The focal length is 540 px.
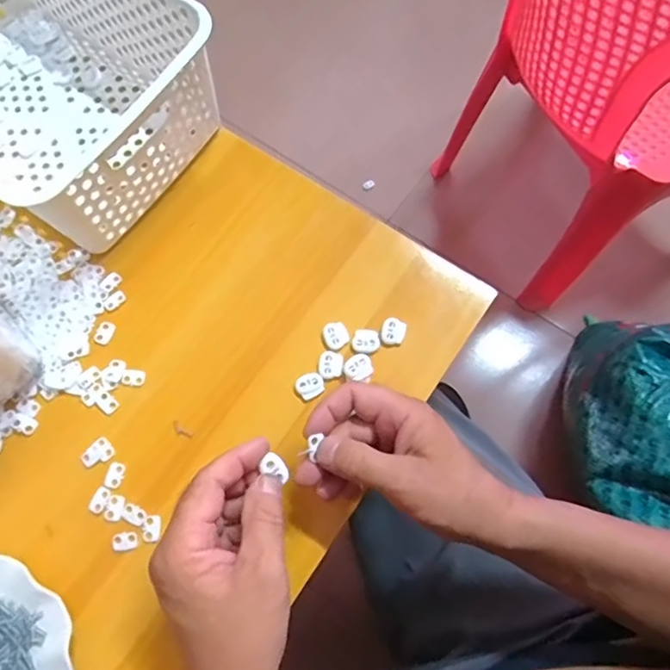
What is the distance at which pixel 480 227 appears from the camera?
1.081 metres

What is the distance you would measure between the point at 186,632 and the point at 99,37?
0.536m

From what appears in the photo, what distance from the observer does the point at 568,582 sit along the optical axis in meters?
0.343

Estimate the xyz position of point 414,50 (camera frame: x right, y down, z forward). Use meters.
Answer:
(0.129, -0.461, 0.877)

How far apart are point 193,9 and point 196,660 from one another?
43.2 cm

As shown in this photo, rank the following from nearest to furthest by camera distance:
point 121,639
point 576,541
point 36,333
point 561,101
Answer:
point 576,541 → point 121,639 → point 36,333 → point 561,101

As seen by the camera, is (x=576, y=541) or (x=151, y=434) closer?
(x=576, y=541)

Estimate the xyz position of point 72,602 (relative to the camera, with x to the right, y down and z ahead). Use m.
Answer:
(-0.187, 0.191, 0.386)

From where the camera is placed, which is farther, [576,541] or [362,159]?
[362,159]

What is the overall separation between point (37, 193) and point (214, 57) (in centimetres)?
76.7

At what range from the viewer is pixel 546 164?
2.986 feet

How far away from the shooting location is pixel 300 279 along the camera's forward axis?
462 millimetres

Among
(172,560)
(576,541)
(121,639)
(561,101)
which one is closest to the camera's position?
(172,560)

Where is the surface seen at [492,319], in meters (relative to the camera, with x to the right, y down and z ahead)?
(0.286, -0.029, 0.986)

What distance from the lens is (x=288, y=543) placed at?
40.0 centimetres

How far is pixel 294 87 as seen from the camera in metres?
1.054

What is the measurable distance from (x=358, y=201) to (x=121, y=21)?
2.079ft

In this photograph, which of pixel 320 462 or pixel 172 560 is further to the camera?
pixel 320 462

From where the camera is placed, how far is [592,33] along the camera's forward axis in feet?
1.708

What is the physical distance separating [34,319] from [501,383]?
0.800 m

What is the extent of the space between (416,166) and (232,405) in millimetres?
720

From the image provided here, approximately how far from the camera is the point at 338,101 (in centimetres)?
101.2

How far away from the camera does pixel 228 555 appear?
29.4cm
